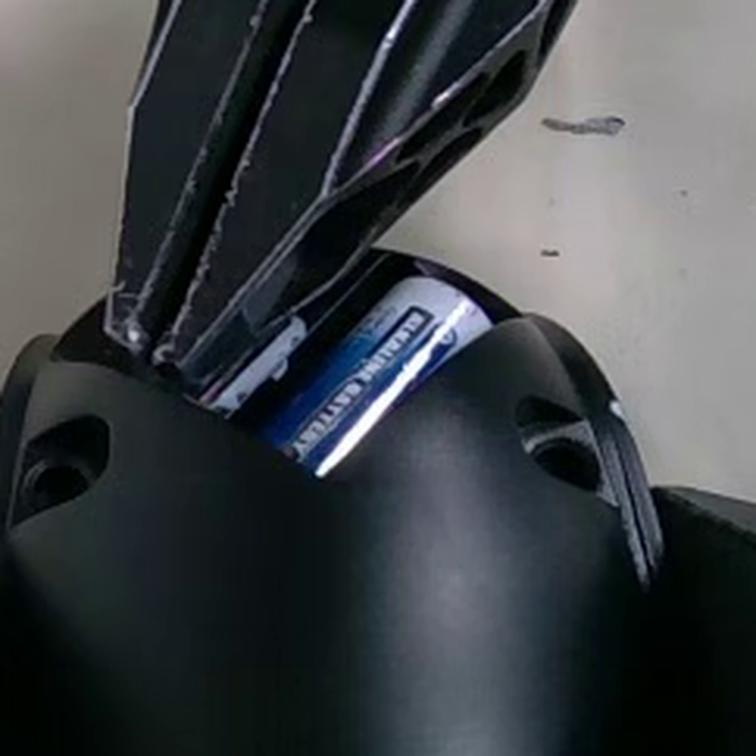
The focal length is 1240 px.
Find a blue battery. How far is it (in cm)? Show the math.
Pixel: (423, 323)
Edge pixels: (285, 449), (458, 291)
Apparent size = sqrt((458 - 285)^2 + (449 - 291)^2) = 234 px
Physical size: about 1.9 cm
Distance = focal length * physical size / apparent size = 1240 * 1.9 / 234 = 10.1 cm
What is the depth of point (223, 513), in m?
0.090
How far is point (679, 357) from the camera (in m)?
0.130
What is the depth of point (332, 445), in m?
0.093
